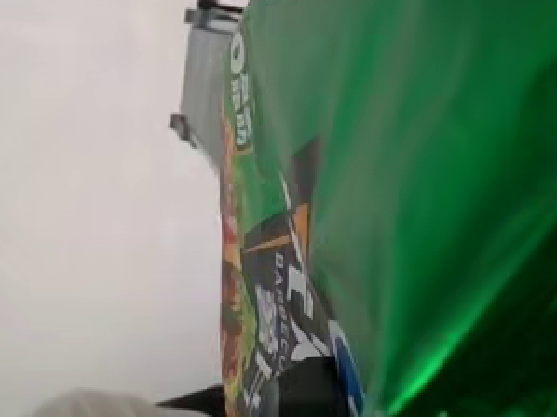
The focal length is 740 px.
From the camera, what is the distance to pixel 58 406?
2.202 ft

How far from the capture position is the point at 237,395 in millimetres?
144

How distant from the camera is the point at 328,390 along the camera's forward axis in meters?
0.08

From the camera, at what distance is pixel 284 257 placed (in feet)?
0.37
